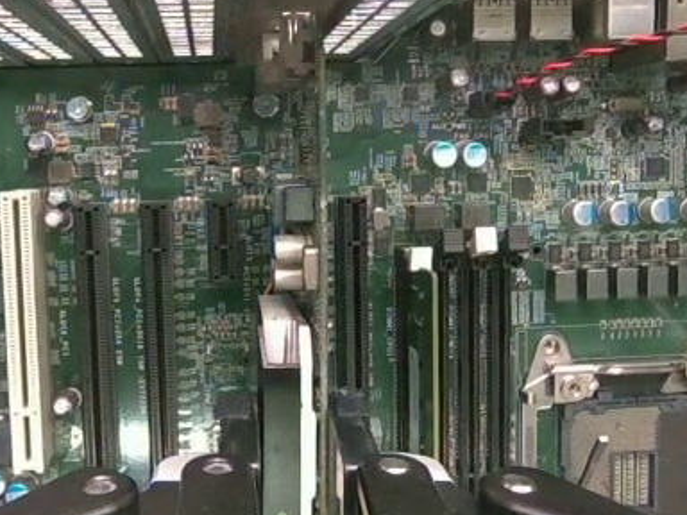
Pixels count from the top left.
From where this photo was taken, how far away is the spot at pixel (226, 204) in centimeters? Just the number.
21.0
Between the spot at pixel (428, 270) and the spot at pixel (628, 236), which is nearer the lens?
spot at pixel (428, 270)
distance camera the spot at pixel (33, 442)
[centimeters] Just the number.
20.6
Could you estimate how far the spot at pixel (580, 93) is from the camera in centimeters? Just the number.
23.7
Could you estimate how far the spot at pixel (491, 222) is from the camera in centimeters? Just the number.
23.7
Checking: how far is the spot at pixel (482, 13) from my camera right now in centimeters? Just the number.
21.2
